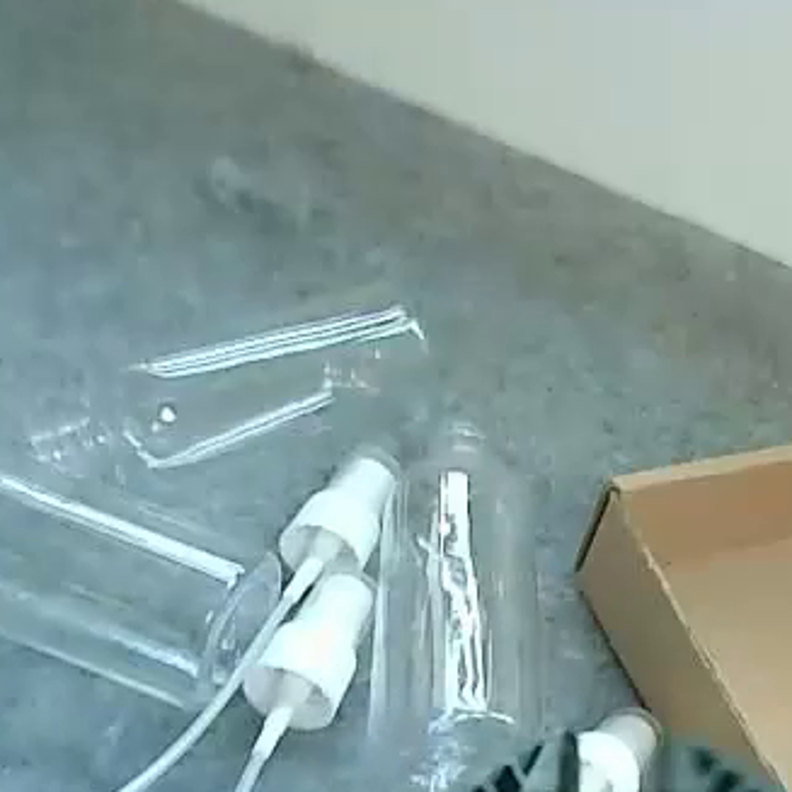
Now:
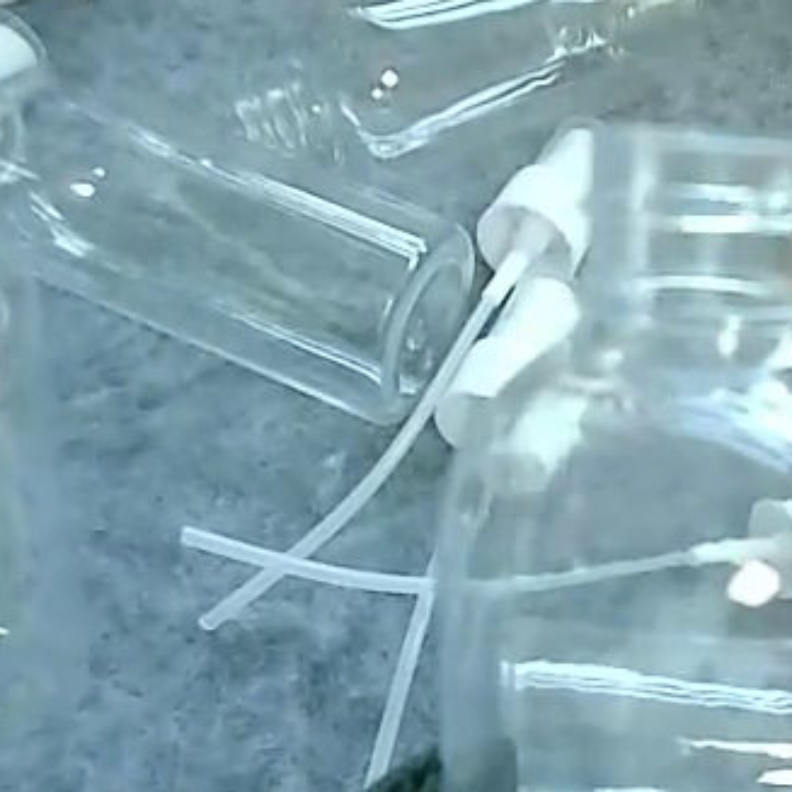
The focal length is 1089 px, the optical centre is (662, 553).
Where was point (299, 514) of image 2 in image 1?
[79, 779]
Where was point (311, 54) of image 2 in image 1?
[97, 395]
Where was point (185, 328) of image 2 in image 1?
out of view
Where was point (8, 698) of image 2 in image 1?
out of view
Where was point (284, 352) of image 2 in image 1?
[68, 638]
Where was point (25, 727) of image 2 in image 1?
out of view
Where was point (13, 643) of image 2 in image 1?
out of view
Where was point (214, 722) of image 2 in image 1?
out of view
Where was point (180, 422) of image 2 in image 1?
out of view
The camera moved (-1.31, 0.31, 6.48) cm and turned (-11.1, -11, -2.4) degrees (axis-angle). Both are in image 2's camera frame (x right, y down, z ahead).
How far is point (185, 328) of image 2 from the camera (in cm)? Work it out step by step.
In image 1: out of view, so can't triangulate
Estimated depth ~ 23.0 cm
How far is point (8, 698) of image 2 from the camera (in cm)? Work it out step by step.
In image 1: out of view, so can't triangulate
Estimated depth ~ 18.7 cm
